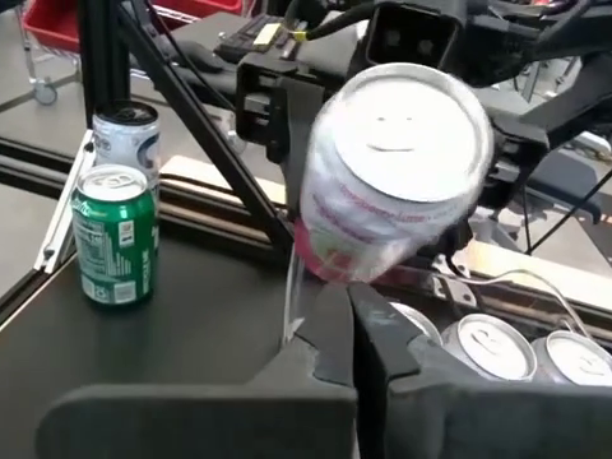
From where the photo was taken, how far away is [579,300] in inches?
21.49

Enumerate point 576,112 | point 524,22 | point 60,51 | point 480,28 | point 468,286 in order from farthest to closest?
point 60,51
point 468,286
point 576,112
point 524,22
point 480,28

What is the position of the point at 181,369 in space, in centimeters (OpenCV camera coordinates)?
(-10.7, 12.0, 35.5)

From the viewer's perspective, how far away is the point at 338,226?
0.525 ft

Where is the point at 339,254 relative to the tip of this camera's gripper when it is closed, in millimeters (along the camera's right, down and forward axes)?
(6, -8, 72)

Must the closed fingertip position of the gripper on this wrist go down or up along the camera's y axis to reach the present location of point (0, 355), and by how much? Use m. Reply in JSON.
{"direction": "down", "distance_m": 0.082}

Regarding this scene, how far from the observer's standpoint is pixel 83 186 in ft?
1.06

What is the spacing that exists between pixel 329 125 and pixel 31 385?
1.039 feet

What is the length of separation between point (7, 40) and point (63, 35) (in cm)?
126.6

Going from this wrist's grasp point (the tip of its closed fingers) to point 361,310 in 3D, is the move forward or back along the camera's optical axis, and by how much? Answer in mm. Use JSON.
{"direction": "back", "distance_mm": 21}

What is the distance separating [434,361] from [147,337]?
0.35 metres

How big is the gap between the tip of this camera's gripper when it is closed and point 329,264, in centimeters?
8.8

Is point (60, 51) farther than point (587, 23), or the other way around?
point (60, 51)

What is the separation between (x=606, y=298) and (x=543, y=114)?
297 mm

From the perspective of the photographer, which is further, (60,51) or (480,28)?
(60,51)

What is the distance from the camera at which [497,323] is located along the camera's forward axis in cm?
29.3

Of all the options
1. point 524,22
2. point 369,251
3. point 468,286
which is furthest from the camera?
point 468,286

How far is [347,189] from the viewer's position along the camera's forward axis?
5.71 inches

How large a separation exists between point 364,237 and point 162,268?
339 millimetres

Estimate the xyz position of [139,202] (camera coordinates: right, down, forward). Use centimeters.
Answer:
(-13.4, -2.2, 33.3)

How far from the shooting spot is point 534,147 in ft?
0.79

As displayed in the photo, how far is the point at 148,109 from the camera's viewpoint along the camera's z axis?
377mm

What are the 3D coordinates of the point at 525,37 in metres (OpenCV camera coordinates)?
(0.168, -0.147, 0.320)

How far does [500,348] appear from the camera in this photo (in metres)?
0.28

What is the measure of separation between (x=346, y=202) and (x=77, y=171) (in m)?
0.37

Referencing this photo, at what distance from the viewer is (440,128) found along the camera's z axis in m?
0.15

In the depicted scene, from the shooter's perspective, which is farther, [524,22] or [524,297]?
[524,297]
